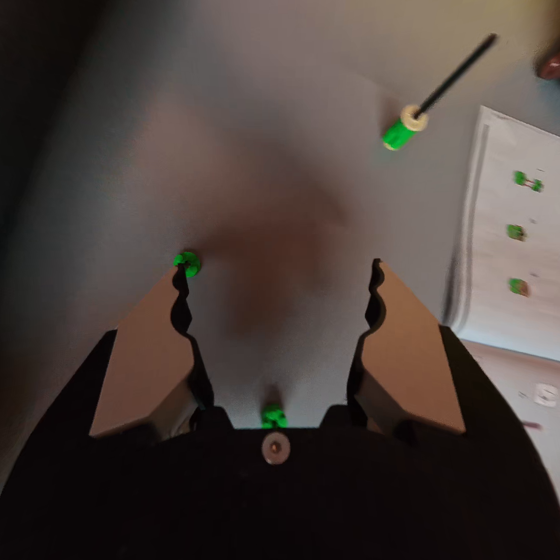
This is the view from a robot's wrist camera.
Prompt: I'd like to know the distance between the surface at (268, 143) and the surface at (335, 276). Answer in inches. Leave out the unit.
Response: 4.1

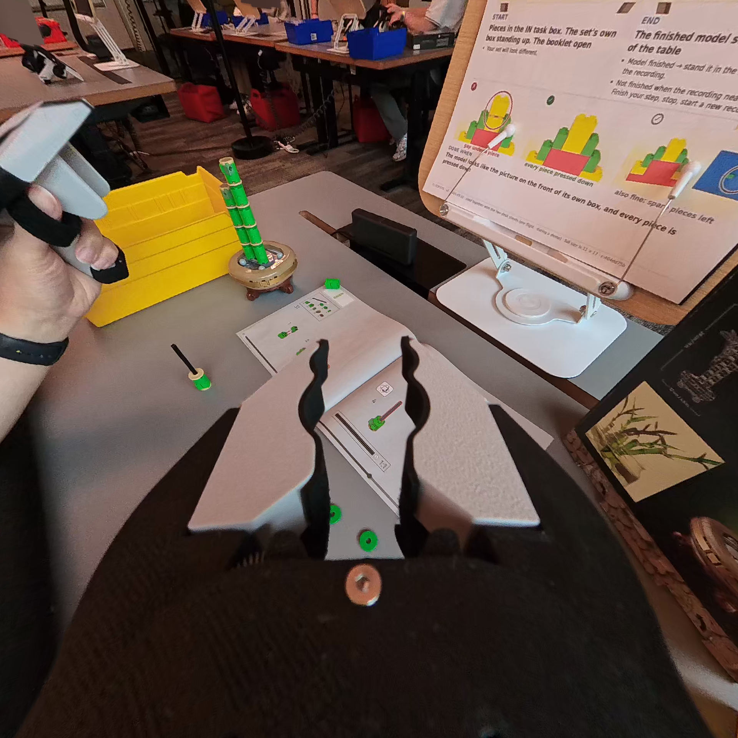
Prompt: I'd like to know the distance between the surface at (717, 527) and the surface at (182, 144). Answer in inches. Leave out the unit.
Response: 171.9

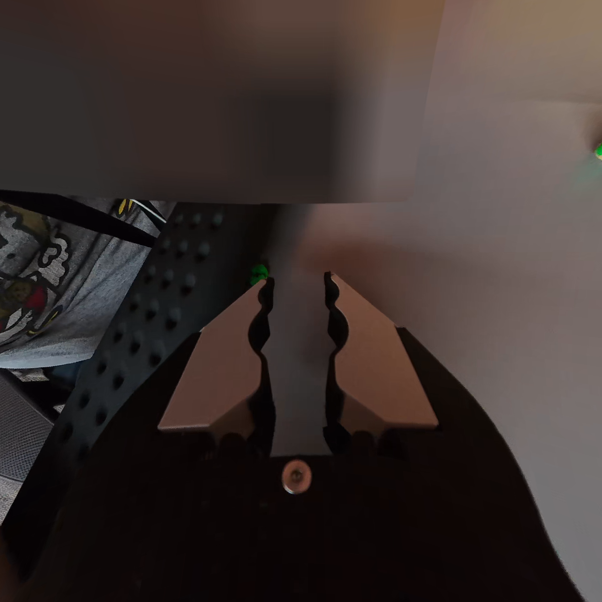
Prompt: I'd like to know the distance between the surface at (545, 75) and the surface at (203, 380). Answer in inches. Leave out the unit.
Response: 11.7

